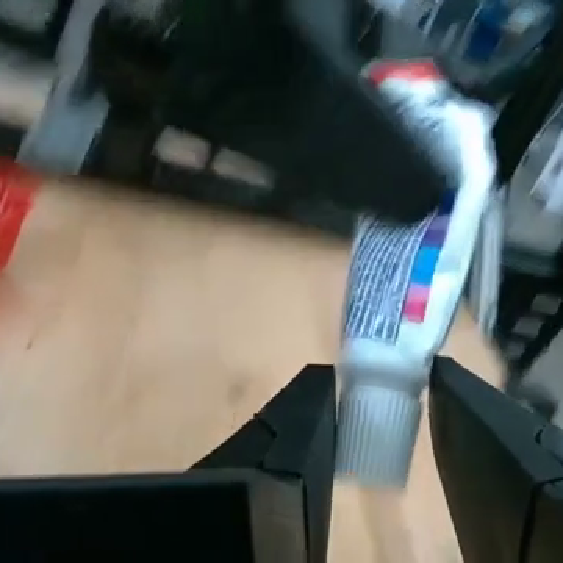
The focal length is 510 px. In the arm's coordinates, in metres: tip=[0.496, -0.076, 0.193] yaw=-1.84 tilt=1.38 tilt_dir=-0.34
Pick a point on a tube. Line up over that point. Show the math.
Tube: at (405, 297)
Where the gripper would land: (384, 375)
Error right in the image ~ -0.003 m
Error up in the image ~ 0.006 m
Image right, in the arm's axes = (cos(yaw), sin(yaw)) = (cos(-1.84), sin(-1.84)) = (-0.266, -0.964)
Image up, in the arm's axes = (-sin(yaw), cos(yaw)) = (0.964, -0.266)
Move = error right * image right + error up * image up = -0.003 * (-0.266, -0.964) + 0.006 * (0.964, -0.266) = (0.007, 0.001) m
Target = tip + move = (0.496, -0.076) + (0.007, 0.001) = (0.503, -0.075) m
Distance to move = sqrt(0.007**2 + 0.001**2) = 0.007 m
Lined up before the move (within 0.02 m)? 0.007 < 0.02, so yes
